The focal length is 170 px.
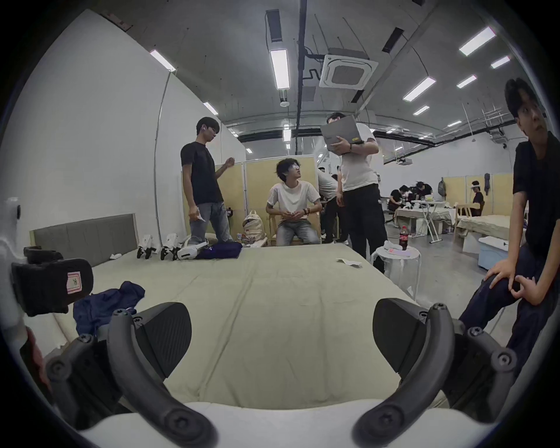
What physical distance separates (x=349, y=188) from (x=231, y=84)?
234.55 inches

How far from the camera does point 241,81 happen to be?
4225mm

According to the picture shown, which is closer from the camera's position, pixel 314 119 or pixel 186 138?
pixel 186 138

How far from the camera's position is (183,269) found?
839 millimetres

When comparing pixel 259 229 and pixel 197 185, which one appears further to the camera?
pixel 259 229

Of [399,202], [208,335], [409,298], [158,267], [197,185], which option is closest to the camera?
[208,335]

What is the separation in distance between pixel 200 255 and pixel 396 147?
31.113 feet

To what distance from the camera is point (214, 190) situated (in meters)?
1.43

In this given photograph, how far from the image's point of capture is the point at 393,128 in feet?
19.37

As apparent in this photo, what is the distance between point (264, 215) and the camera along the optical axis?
228.2 centimetres

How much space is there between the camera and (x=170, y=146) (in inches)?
76.19

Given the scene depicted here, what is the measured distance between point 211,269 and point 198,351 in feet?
1.93

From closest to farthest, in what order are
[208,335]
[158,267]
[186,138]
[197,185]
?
1. [208,335]
2. [158,267]
3. [197,185]
4. [186,138]

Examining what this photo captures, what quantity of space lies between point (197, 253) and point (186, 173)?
2.190 ft

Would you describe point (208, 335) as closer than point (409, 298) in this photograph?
Yes

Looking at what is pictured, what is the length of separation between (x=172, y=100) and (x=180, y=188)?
4.845 ft

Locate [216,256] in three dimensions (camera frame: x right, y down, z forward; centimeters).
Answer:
(-42.0, 21.2, 103.5)

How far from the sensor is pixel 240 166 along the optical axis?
2.21m

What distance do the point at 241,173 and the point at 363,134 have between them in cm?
164.5

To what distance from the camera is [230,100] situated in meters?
5.25

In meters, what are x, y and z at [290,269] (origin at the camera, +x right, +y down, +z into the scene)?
(0.055, 0.227, 0.807)

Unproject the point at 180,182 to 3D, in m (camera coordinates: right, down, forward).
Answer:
(-1.555, -0.659, 2.253)

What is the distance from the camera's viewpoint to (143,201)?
1500 millimetres
